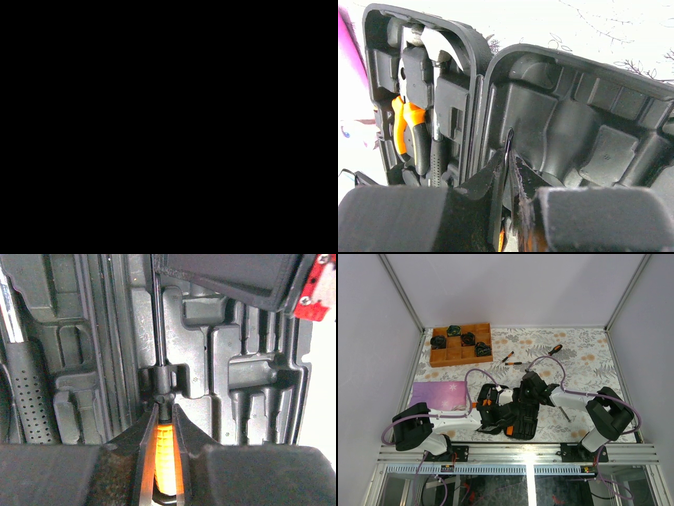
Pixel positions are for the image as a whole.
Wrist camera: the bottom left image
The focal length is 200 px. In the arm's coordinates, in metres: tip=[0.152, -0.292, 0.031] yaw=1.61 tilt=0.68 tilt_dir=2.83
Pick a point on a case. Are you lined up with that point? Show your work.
Case: pixel (246, 386)
Where the gripper would land, going straight down: (164, 407)
Error right in the picture ≈ 0.074 m
Error up in the picture ≈ 0.010 m
Picture right, in the arm's axes = (cos(yaw), sin(yaw)) = (cos(1.61), sin(1.61)) = (-0.039, 0.999)
Picture up, in the arm's axes = (-sin(yaw), cos(yaw)) = (-0.999, -0.039)
Move = error right · picture right + error up · picture up = 0.074 · (-0.039, 0.999) + 0.010 · (-0.999, -0.039) = (-0.013, 0.074) m
New position = tip + move = (0.152, -0.292) + (-0.013, 0.074) = (0.139, -0.218) m
Distance to move = √((-0.013)² + 0.074²) = 0.075 m
Lined up (within 0.02 m)? 0.075 ≥ 0.02, so no
